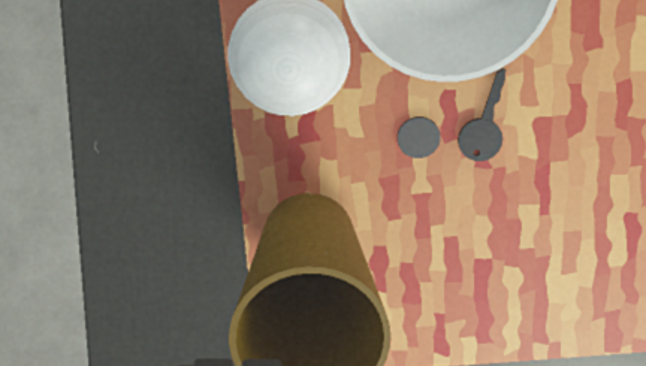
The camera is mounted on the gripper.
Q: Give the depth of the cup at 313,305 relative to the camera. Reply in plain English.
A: The range from the camera to the cup at 313,305 is 47.4 centimetres.
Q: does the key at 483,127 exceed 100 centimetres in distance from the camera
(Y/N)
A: N
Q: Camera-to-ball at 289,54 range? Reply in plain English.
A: The scene depth at the ball at 289,54 is 39.7 centimetres.
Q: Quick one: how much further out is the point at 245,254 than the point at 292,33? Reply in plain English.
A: Compared with the point at 292,33, the point at 245,254 is farther from the lens by 10.3 centimetres.
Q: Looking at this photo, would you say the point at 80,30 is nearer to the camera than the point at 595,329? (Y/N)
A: Y
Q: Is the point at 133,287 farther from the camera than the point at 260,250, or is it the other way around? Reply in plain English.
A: Of the point at 133,287 and the point at 260,250, the one farther from the camera is the point at 133,287.
